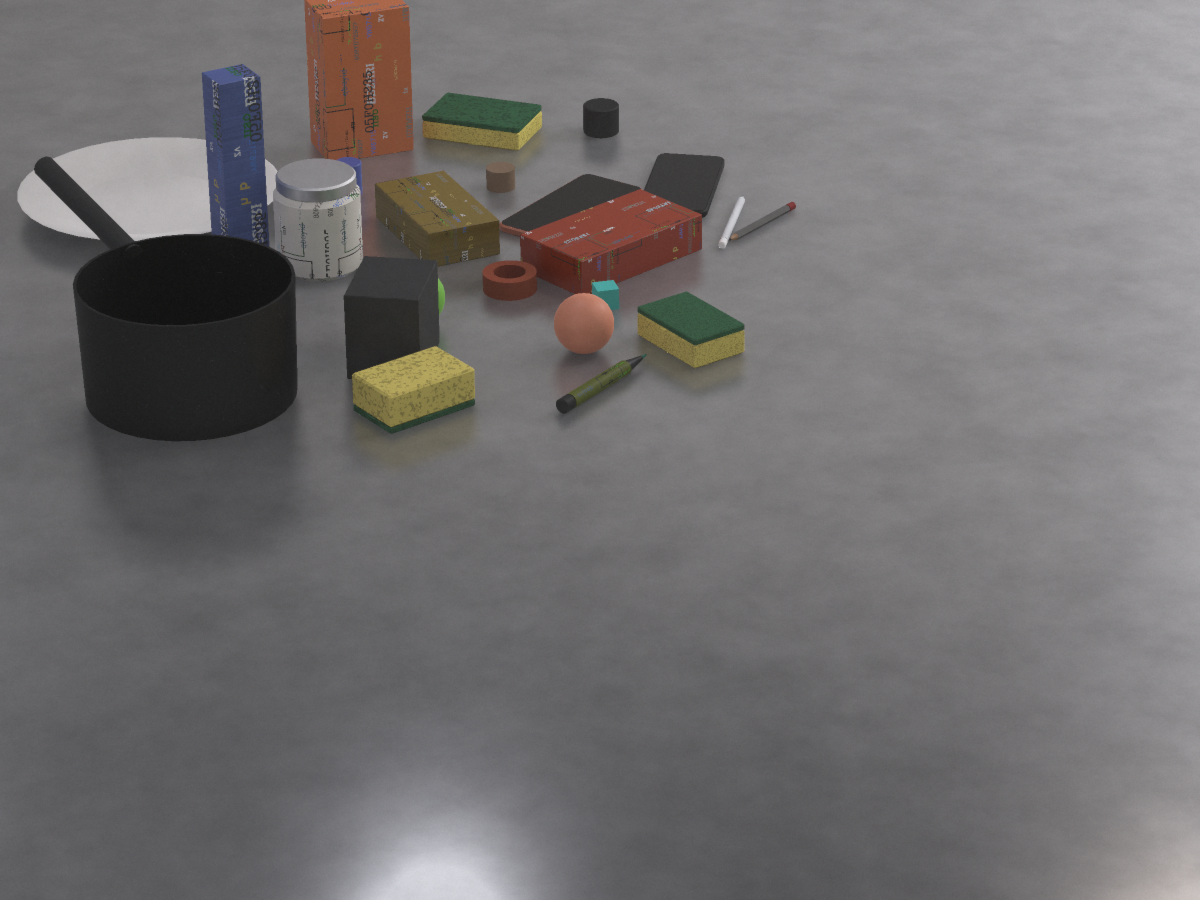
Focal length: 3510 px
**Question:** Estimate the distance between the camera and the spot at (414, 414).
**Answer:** 3.15 meters

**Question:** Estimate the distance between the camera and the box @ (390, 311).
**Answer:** 3.21 meters

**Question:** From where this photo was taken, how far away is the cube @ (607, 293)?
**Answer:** 3.37 meters

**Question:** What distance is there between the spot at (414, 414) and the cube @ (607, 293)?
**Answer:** 0.30 meters

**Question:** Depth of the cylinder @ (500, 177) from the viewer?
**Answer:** 3.62 meters

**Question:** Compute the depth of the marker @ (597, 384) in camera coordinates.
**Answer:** 3.21 meters

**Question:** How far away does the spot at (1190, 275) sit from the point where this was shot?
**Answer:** 3.44 meters

